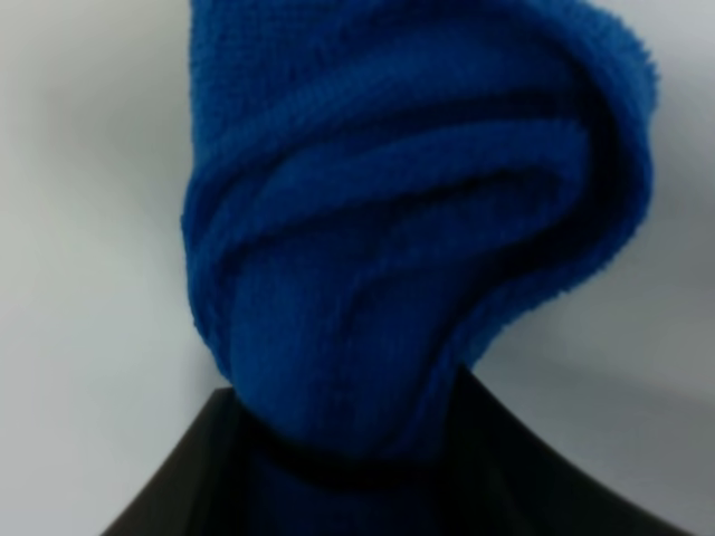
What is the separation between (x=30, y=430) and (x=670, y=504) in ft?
0.598

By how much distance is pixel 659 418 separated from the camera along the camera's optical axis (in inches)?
5.33

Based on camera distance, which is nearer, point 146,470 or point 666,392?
point 666,392

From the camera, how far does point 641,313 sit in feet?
0.440

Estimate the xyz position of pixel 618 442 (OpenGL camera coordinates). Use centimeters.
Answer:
(5.4, -3.5, -13.9)

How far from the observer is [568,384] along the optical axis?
14.2 centimetres

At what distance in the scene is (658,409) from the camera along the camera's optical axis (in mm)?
135

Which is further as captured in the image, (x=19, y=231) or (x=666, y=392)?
(x=19, y=231)

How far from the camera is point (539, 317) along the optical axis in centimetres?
14.2

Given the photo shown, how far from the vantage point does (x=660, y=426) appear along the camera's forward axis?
13.6 centimetres

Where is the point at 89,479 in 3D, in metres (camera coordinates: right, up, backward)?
(-0.080, -0.063, -0.206)

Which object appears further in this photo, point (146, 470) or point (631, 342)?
point (146, 470)

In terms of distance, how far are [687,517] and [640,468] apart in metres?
0.013

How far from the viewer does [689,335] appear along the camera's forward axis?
13.2 centimetres

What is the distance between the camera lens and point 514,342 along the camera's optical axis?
0.476 ft

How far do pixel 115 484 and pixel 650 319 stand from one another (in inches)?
6.11

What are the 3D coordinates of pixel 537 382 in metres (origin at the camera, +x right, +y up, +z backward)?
(0.039, -0.023, -0.144)

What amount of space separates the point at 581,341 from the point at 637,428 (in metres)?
0.020

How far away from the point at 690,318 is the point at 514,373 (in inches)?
1.42

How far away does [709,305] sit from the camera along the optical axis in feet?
0.427

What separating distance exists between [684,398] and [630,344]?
0.046 feet
